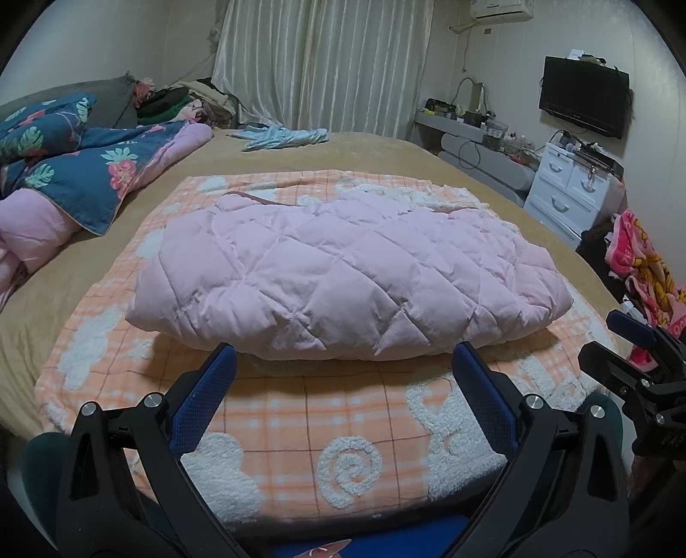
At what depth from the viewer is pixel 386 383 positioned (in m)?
0.255

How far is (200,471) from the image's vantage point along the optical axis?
16.2cm

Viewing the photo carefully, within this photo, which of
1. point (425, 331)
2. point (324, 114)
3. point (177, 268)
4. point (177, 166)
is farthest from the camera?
point (324, 114)

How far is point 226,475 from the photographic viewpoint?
16.9 centimetres

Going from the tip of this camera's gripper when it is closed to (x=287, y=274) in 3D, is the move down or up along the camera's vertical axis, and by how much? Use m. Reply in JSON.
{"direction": "up", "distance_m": 0.034}

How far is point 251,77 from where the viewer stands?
2.028 meters

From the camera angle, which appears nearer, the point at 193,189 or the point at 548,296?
the point at 548,296

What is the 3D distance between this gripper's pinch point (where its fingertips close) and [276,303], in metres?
0.102

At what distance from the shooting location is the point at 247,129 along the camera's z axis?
1.429m

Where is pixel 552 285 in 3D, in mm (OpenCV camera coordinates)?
(291, 17, 283)

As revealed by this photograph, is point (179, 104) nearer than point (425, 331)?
No

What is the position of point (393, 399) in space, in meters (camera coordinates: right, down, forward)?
(0.051, 0.128, 0.241)

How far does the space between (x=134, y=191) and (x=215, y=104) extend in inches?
64.89

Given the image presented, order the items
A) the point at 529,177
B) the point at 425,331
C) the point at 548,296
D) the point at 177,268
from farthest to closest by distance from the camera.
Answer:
the point at 529,177, the point at 548,296, the point at 425,331, the point at 177,268

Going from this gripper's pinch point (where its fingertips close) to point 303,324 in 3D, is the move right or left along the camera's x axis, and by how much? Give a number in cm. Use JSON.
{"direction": "left", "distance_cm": 3.3}

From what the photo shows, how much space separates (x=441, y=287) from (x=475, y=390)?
0.180 m

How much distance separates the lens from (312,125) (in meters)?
2.530

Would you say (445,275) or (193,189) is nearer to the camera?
(445,275)

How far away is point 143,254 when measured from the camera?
1.321 ft

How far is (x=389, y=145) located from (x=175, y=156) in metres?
1.201

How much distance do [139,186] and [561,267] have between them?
1.271 m

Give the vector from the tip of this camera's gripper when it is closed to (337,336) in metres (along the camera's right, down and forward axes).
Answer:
(-0.004, 0.020, 0.093)

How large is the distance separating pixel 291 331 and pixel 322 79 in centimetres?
287.8

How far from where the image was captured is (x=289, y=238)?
0.274 metres

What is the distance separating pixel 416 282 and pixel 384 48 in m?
3.041

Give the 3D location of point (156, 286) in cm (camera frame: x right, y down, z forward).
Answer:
(-16.5, 1.1, 19.1)

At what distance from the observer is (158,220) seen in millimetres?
508
